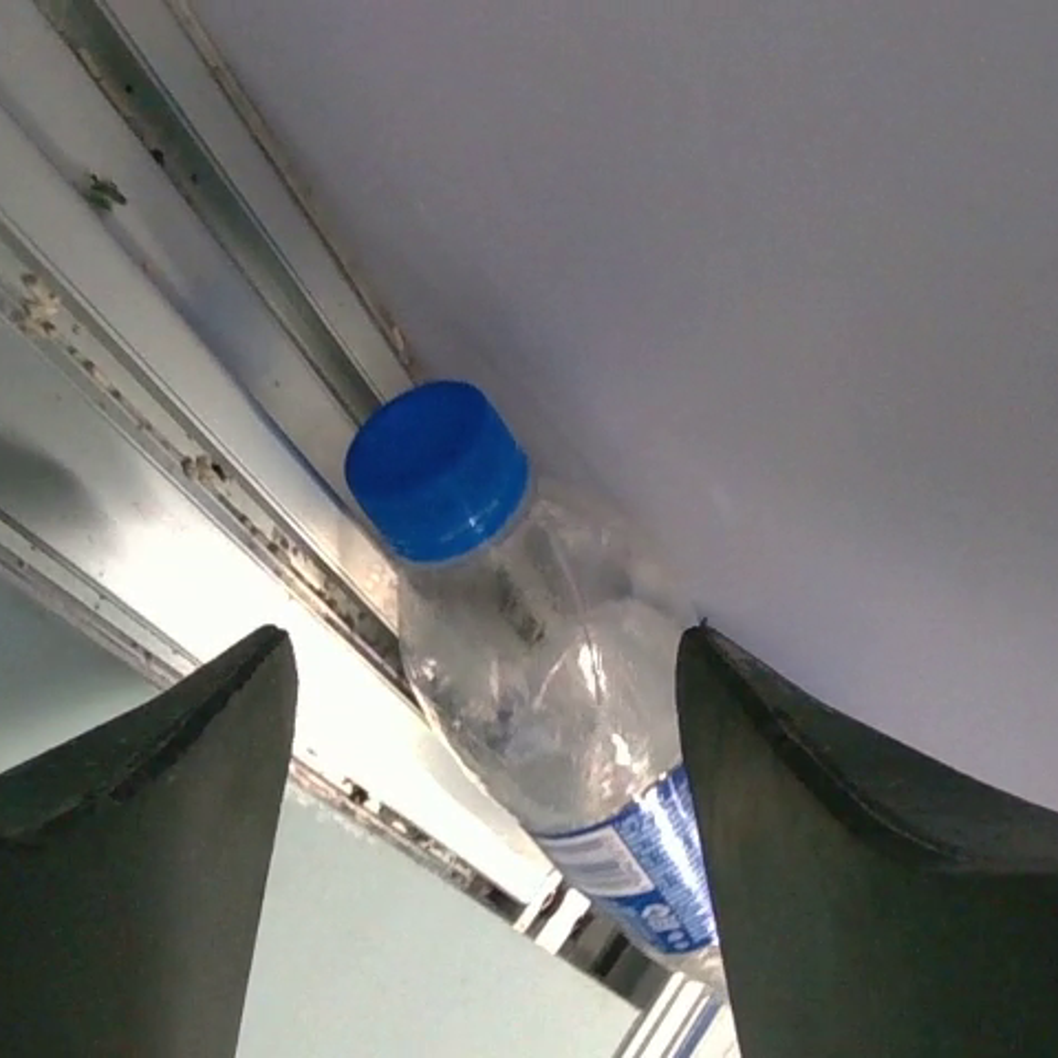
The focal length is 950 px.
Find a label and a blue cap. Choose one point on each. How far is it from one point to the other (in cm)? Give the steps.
Label: at (631, 858), depth ~ 21.3 cm
Blue cap: at (435, 468), depth ~ 16.0 cm
Offset in the image plane ~ 9.4 cm
Depth offset = 21.3 - 16.0 = 5.3 cm
Straight-line distance = sqrt(offset in the image plane**2 + depth offset**2) = sqrt(9.4**2 + 5.3**2) = 10.8 cm
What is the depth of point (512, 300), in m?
0.166
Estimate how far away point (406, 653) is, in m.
0.193
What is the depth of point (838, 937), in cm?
7.6
